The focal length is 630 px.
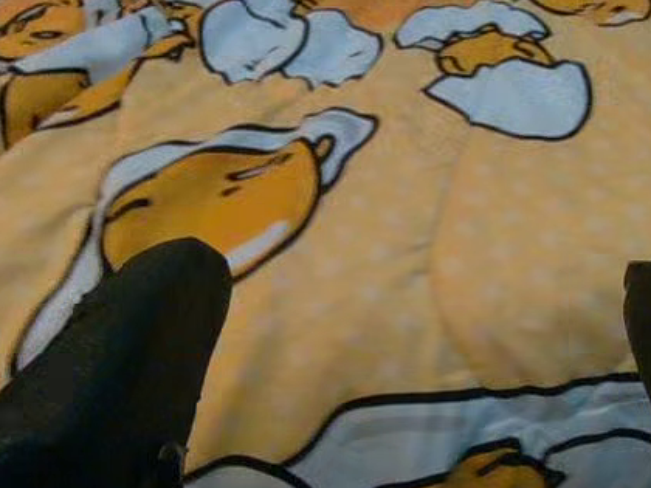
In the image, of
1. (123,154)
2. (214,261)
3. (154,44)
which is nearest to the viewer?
(214,261)

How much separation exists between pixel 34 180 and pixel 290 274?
0.194 meters

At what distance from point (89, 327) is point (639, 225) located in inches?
14.28

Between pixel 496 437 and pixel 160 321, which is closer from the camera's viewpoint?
pixel 160 321

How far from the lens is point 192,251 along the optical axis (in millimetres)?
93

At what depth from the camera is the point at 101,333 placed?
0.073 m

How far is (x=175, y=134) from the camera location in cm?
45.6

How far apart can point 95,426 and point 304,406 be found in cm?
26.5

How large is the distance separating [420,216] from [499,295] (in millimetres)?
67

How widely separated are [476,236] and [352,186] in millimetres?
84

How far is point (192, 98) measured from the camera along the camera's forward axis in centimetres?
49.9

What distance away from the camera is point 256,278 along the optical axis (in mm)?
342

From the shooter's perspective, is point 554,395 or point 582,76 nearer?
point 554,395

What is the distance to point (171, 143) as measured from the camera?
0.435 meters

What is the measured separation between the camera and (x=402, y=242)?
0.360 meters

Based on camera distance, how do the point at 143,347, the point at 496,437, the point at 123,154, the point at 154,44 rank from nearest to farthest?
1. the point at 143,347
2. the point at 496,437
3. the point at 123,154
4. the point at 154,44

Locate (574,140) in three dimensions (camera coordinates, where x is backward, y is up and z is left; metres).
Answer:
(-0.423, 0.072, -0.172)

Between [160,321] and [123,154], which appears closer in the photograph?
[160,321]

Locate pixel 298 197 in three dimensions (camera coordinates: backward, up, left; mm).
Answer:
(-390, 29, 16)

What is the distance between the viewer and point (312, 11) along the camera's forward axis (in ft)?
2.032

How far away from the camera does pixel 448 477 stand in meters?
0.342

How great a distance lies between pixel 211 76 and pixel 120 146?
0.120 meters

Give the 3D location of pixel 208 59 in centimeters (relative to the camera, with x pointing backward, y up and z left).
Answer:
(-55.1, 16.0, 10.0)
